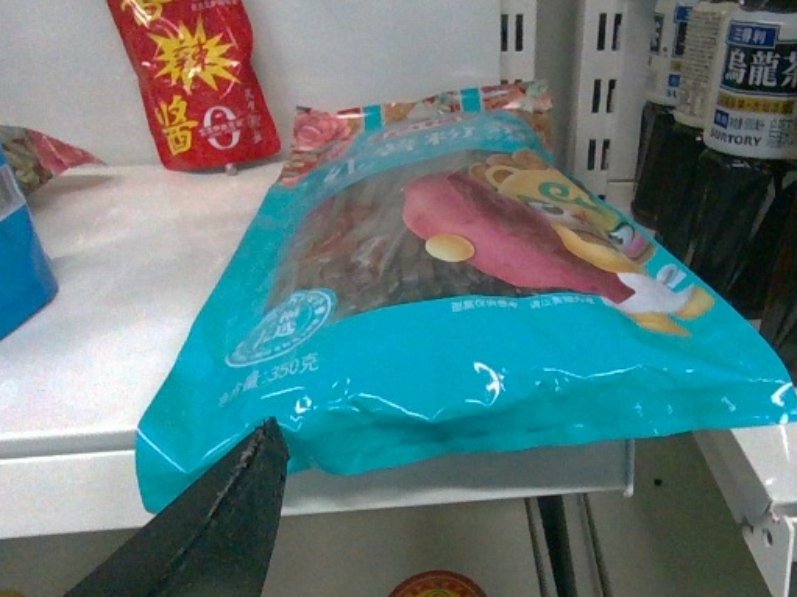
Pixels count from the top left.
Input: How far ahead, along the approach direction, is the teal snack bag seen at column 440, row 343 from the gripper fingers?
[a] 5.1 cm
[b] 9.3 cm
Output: [b]
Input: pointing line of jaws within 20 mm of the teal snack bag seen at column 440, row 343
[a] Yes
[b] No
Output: [b]
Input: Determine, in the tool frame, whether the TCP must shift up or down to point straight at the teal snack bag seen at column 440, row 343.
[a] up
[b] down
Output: [b]
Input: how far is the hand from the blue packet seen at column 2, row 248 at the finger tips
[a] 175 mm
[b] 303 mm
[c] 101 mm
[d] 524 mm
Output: [b]
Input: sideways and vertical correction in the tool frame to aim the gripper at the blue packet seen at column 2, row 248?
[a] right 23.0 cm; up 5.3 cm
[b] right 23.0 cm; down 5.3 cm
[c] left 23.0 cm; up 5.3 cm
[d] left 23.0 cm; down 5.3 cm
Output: [d]
